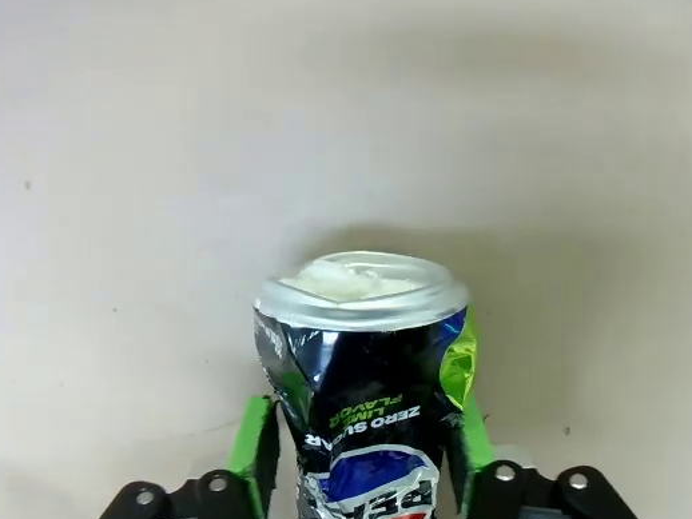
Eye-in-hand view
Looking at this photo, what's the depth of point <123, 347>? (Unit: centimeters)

17.4 centimeters

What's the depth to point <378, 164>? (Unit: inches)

5.8 inches

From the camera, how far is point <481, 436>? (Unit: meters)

0.112 meters

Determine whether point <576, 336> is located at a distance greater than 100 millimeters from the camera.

Yes

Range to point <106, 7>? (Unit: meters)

0.145 meters

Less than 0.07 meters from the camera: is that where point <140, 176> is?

No

